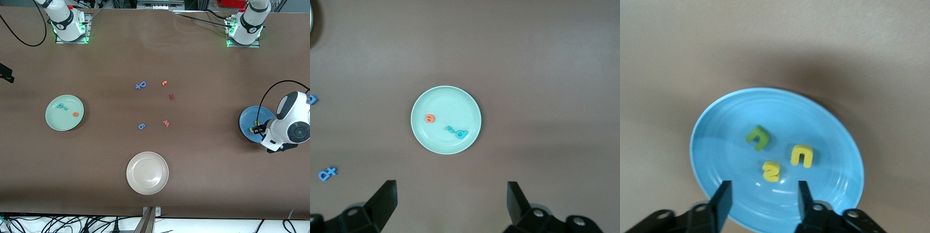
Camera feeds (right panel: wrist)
the green arch at (758, 136) forward offset from the jaw tips along the tool axis ... 2.1 in.
closest to fingertips between the yellow arch at (802, 148) and the blue plate at (717, 126) ... The yellow arch.
end effector aim correction toward the green arch at (758, 136) ... 0.4 in left, 1.5 in up.
